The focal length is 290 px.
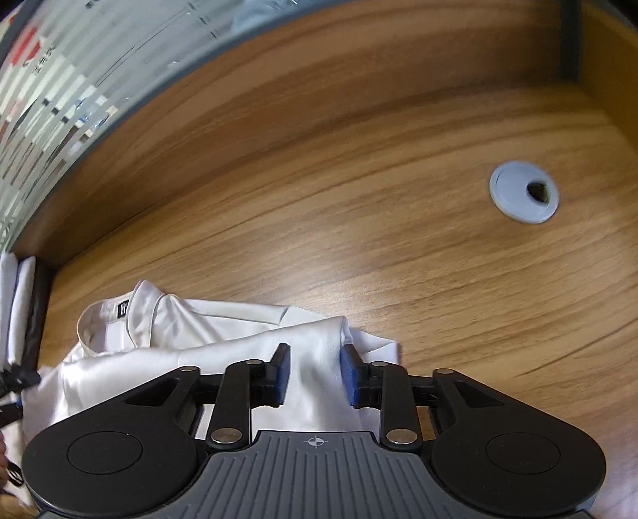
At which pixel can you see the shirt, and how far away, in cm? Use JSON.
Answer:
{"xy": [208, 319], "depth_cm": 23.3}

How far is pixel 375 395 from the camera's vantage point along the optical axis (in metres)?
0.090

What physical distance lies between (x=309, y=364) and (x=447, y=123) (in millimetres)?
229

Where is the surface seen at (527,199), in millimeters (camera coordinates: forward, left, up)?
(170, -151, 55)

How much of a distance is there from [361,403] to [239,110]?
28.0cm

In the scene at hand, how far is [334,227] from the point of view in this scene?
22.6cm

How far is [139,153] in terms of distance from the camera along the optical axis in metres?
0.288

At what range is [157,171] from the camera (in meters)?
0.317

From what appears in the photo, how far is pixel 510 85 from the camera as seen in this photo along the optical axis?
0.694ft

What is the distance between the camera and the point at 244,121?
0.271 meters

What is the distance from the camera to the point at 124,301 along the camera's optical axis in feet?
0.961

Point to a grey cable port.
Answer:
(524, 191)

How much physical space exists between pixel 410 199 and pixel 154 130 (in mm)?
271

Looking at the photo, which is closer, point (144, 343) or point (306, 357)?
point (306, 357)

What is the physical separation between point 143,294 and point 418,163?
0.265 m

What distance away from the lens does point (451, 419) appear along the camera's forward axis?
6.2 cm

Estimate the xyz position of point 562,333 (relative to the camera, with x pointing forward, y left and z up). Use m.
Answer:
(0.133, -0.149, -0.034)

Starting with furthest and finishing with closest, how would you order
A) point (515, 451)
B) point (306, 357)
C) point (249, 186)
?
1. point (249, 186)
2. point (306, 357)
3. point (515, 451)

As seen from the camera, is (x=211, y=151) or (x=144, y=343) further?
(x=211, y=151)
